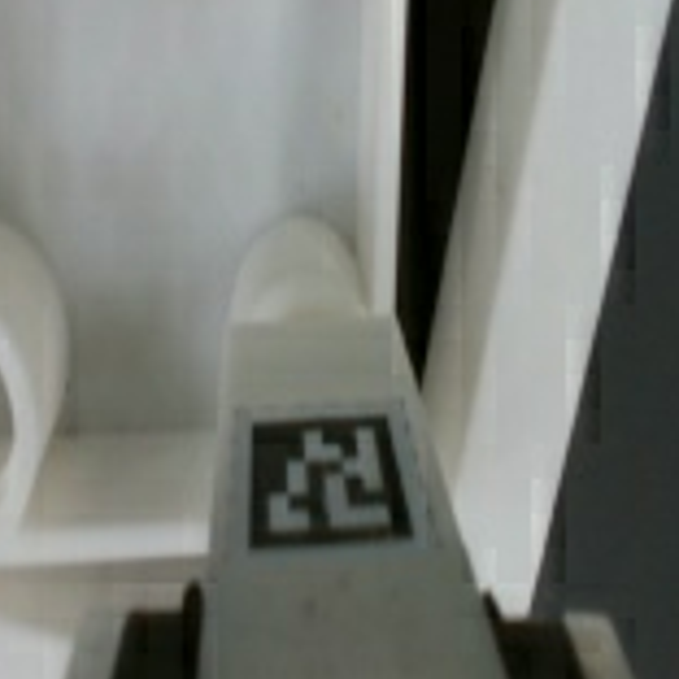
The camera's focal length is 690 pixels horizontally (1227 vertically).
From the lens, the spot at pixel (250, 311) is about 13.5 centimetres away.
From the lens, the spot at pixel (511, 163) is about 13.3 centimetres away.
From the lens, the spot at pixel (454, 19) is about 14.8 centimetres away.
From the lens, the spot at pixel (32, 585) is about 13.5 centimetres away.
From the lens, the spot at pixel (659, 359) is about 17.2 centimetres away.
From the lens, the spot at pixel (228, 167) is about 14.8 centimetres away.
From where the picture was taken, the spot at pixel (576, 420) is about 17.3 centimetres away.
